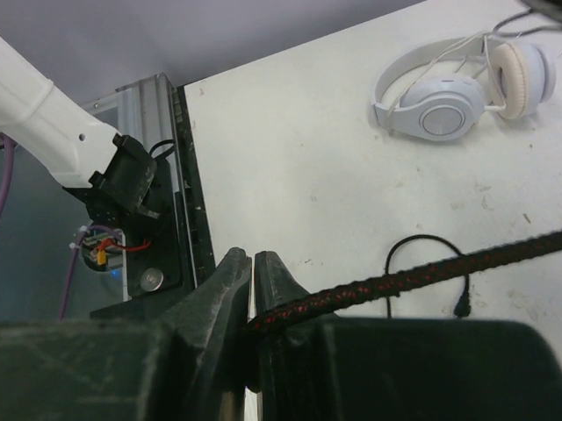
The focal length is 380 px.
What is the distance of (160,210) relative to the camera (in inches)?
18.66

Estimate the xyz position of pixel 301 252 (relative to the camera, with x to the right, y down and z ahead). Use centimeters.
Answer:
(2.4, 4.9, 45.0)

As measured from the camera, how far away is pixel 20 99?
291 mm

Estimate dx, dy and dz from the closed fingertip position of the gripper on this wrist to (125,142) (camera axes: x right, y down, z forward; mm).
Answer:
(-148, -88, 232)

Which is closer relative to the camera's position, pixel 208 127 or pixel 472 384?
pixel 472 384

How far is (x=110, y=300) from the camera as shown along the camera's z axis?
462 millimetres

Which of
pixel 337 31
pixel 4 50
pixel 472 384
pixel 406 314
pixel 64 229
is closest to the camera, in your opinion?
pixel 472 384

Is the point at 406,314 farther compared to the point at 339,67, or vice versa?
the point at 339,67

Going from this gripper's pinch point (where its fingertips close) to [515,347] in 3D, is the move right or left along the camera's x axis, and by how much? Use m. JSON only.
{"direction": "right", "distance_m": 0.032}

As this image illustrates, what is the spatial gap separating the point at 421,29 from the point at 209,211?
0.425m

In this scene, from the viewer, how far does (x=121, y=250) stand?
0.481 m

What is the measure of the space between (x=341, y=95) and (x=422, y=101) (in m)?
0.141

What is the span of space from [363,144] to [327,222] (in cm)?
12.2

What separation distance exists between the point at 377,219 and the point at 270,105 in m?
0.242

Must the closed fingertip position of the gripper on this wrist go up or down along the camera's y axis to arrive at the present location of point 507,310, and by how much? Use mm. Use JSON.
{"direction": "down", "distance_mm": 80}

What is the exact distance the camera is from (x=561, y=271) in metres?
0.390

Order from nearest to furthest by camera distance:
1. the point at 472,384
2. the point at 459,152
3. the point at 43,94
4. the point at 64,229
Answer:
the point at 472,384, the point at 43,94, the point at 459,152, the point at 64,229

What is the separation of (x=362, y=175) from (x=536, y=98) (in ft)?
0.674

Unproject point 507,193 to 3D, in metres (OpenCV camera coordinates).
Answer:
(0.254, -0.019, 0.439)

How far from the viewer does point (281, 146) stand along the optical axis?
1.742 ft

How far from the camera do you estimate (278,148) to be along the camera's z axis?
53.1 cm

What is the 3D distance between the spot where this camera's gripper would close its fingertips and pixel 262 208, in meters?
0.341

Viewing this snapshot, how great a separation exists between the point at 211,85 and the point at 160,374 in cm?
63.1

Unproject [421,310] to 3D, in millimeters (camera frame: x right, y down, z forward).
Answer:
(142, 102, 396)

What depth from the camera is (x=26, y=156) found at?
0.617 m

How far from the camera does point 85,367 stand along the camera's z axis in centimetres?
3.1

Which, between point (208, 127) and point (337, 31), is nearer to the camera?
point (208, 127)
